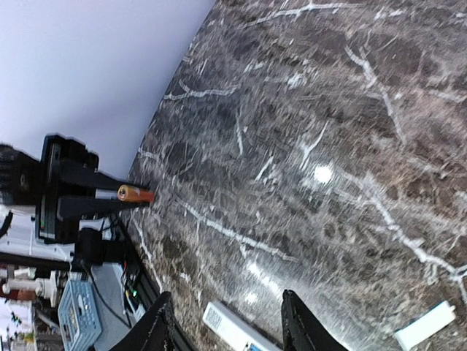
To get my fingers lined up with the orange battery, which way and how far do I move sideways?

Left by 77 millimeters.

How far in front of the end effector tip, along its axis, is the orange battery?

101 millimeters.

